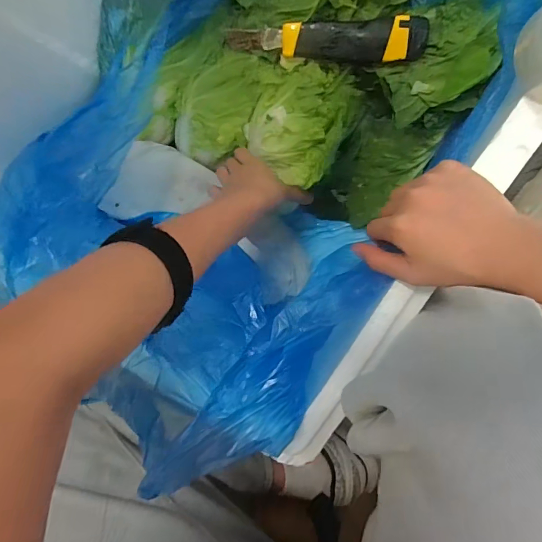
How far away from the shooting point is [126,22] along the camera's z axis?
1.461ft

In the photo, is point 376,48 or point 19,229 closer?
point 19,229

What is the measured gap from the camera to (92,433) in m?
0.401

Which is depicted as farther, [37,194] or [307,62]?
[307,62]

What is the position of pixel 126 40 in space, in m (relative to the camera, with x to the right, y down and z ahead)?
(-0.151, -0.244, 0.454)

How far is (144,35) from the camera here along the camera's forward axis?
0.447m

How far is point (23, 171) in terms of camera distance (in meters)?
0.366

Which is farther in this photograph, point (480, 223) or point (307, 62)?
point (307, 62)

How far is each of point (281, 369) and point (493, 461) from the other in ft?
0.556

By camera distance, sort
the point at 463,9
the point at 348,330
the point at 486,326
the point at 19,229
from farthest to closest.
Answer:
the point at 463,9 > the point at 19,229 > the point at 348,330 > the point at 486,326

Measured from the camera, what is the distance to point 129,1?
43.6cm

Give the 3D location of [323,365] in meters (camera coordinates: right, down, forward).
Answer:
(0.040, 0.071, 0.302)

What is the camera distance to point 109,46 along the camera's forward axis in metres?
0.461

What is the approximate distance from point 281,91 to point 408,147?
15.9 cm

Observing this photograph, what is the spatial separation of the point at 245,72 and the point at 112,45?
153mm

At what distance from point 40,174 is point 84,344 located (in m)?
0.240

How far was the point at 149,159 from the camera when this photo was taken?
509mm

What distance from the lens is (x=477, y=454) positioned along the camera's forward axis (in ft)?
0.463

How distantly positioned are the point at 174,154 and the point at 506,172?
1.228ft

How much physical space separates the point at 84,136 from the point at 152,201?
0.110 meters

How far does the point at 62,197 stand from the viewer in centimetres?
39.4

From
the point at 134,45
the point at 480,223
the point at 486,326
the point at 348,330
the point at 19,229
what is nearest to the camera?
the point at 486,326

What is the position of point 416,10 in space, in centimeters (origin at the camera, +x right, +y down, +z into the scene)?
(14.5, -25.7, 39.4)
